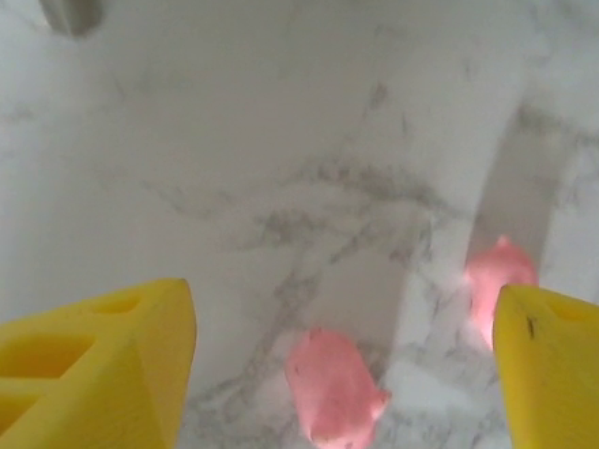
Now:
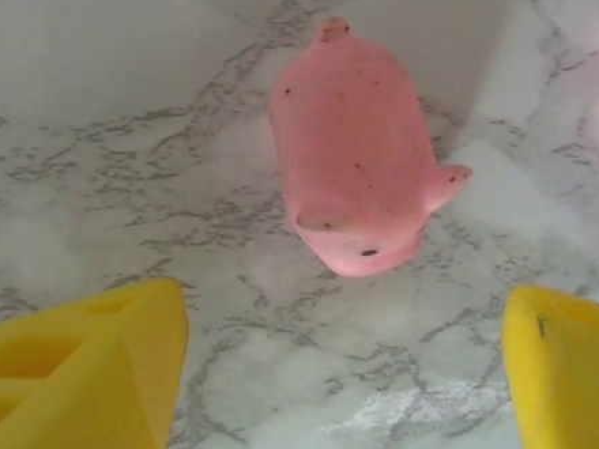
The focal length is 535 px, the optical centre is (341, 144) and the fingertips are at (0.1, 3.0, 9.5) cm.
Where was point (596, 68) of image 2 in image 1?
[459, 301]
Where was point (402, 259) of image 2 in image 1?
[366, 445]
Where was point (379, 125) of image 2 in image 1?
[343, 378]
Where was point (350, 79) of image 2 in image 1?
[326, 357]
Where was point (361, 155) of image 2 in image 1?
[337, 396]
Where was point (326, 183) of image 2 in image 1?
[321, 414]
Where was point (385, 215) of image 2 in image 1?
[353, 425]
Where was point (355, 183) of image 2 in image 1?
[336, 411]
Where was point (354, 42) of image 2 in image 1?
[325, 336]
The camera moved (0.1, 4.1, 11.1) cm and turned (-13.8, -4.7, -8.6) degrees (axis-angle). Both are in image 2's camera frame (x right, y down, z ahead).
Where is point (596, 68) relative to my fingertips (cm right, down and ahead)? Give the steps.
Match in image 1: (459, 301)
Lens distortion: small
Corrected for the turn = (459, 301) rotated by (13.8, 4.7, 8.6) degrees = (485, 188)
Disparity in y = 188 − 68 = 120 px
Pixels from centre = 188 − 144 = 44 px
Depth = (focal length × move down − pixels from centre × move ahead) / disparity = (535 × 4.1 − 44 × 11.1) / 120 = (2193.5 − 488.4) / 120 = 1705.1 / 120 = 14.2 cm
Right of the camera = (x − centre x) × depth / focal length = (596 − 341) × 14.2 / 535 = 6.8 cm
Down from the camera = (y − centre y) × depth / focal length = (68 − 144) × 14.2 / 535 = -2.0 cm
From the fingertips = (right, down, depth) − fingertips = (6.8, -2.0, 14.2) − (0.1, 3.0, 9.5) = (6.7, -5.0, 4.7) cm
Is that point where the fingertips would close? no
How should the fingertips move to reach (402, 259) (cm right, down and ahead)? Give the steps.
Match in image 1: (366, 445)
Lens distortion: too large to triangulate
Depth ≈ 10.5 cm
Right of the camera = (x − centre x) × depth / focal length = (402 − 341) × 10.5 / 535 = 1.2 cm
Down from the camera = (y − centre y) × depth / focal length = (259 − 144) × 10.5 / 535 = 2.3 cm
From the fingertips = (right, down, depth) − fingertips = (1.2, 2.3, 10.5) − (0.1, 3.0, 9.5) = (1.1, -0.7, 1.0) cm
Is that point where the fingertips would close? maybe
